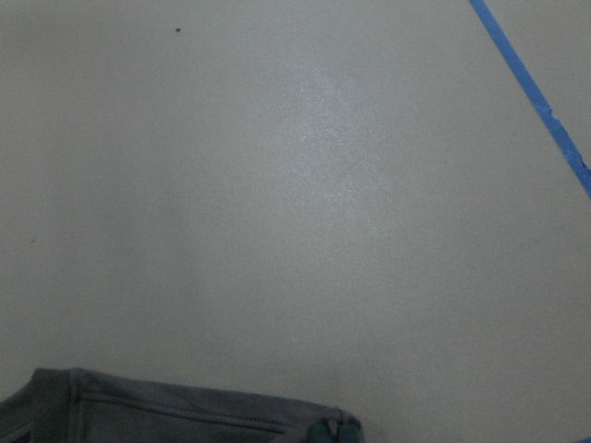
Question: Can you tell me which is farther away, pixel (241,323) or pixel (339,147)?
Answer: The farther one is pixel (339,147).

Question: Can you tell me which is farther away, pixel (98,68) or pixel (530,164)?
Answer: The farther one is pixel (98,68).

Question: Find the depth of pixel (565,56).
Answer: Approximately 29.0 cm.

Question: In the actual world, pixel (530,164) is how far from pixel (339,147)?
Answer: Looks like 11.7 cm.

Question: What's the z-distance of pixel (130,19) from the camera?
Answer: Maybe 31.8 cm.

